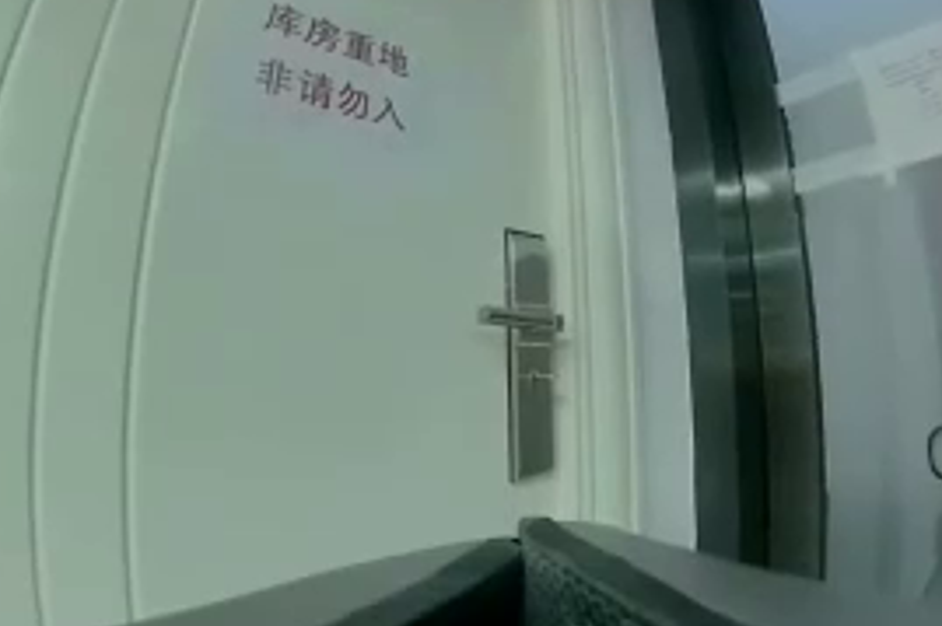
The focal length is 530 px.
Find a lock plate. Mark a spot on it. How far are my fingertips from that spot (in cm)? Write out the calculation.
Where the fingertips would meet: pixel (549, 518), depth ~ 11.0 cm
Lock plate: pixel (527, 358), depth ~ 69.1 cm
Forward = object depth - fingertip depth = 69.1 - 11.0 = 58.1 cm
Right of the fingertips ~ 1.0 cm
Down from the fingertips ~ 5.6 cm
Distance = sqrt(forward**2 + right**2 + down**2) = sqrt(58.1**2 + 1.0**2 + 5.6**2) = 58.4 cm
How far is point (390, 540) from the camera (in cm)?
52.6
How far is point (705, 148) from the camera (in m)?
0.968
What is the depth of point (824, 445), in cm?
82.6
